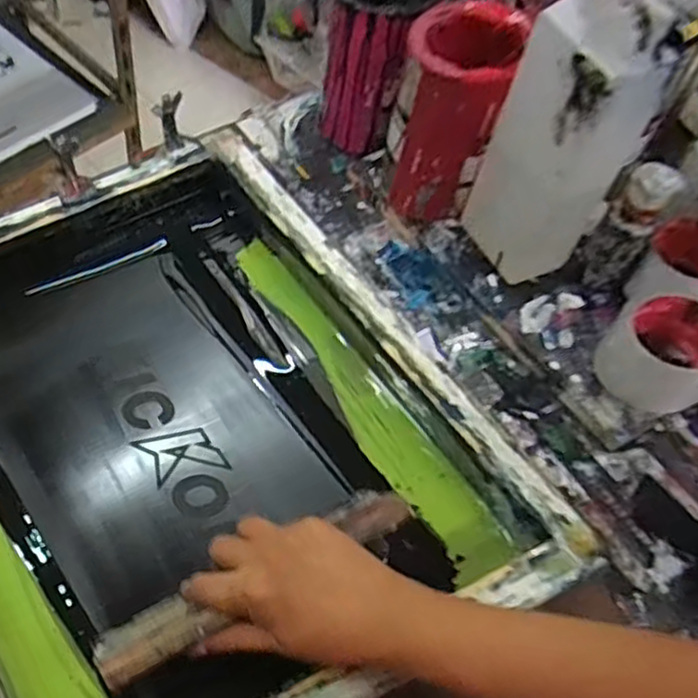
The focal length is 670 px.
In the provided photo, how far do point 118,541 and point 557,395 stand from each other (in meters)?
0.403

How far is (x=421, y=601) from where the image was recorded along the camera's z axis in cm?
40.1

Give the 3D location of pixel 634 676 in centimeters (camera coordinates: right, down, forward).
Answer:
(14.9, 17.6, 36.0)

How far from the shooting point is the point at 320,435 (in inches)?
23.40

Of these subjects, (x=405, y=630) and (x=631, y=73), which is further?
(x=631, y=73)

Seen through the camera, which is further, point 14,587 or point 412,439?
point 412,439

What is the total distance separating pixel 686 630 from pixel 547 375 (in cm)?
23.7

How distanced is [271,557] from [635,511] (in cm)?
33.6

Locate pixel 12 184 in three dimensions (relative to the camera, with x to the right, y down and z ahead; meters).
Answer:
(-0.650, -0.305, 1.298)

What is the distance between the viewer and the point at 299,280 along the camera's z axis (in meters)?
0.698

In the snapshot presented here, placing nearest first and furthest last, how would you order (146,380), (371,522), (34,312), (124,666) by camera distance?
(124,666), (371,522), (146,380), (34,312)

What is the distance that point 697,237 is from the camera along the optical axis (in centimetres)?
69.5

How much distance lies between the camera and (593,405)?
63.8 centimetres

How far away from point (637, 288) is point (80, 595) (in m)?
0.561

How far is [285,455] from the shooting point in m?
0.575

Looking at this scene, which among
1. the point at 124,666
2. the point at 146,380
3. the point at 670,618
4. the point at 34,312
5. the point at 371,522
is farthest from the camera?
the point at 34,312

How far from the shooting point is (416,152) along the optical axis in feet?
2.346

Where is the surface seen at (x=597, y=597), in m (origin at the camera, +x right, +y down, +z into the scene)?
(0.192, 0.202, 0.547)

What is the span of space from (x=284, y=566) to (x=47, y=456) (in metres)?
0.271

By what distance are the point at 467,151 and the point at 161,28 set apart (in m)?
2.037

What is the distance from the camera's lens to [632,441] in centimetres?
62.7

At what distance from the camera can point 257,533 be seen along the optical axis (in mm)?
435

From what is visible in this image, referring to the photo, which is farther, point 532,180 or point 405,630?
point 532,180
